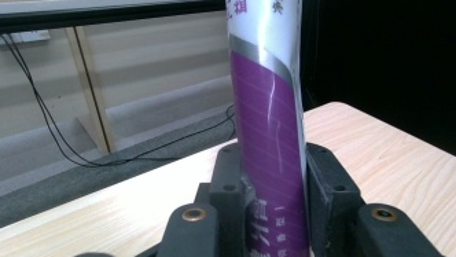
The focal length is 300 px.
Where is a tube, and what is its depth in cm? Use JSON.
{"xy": [263, 6], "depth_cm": 8.0}
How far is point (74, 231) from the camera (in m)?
0.33
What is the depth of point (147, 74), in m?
1.43
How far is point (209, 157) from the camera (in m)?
0.45
